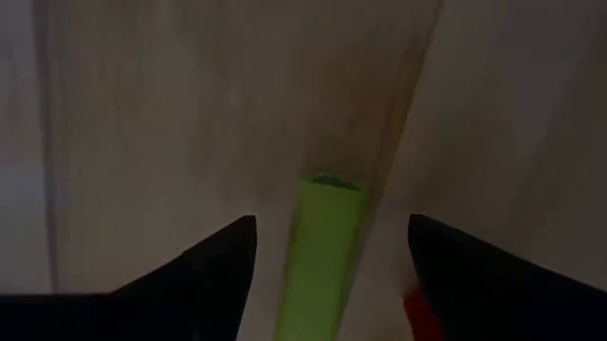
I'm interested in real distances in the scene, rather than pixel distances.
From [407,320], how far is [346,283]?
31mm

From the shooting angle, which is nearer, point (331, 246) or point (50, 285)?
point (331, 246)

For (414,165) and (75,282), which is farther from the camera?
(75,282)

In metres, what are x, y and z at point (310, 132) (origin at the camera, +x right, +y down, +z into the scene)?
(0.002, -0.015, 0.109)

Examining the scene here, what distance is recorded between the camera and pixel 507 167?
0.348 ft

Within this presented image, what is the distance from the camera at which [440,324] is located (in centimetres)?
8.6

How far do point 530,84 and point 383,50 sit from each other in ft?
0.158

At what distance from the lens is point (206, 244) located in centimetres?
7.8

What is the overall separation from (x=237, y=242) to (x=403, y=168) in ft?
0.208

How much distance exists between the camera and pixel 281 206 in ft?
0.392

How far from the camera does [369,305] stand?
5.09 inches

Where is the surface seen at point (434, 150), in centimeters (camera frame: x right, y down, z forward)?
(4.5, -0.8, 10.7)

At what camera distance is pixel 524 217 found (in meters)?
0.111

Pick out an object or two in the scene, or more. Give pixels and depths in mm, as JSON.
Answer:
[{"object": "long green bar", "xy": [322, 251], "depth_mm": 124}]

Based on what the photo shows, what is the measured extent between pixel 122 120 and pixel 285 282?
91 millimetres

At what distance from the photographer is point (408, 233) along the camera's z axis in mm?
107

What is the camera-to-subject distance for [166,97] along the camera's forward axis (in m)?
0.111

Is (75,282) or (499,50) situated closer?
(499,50)
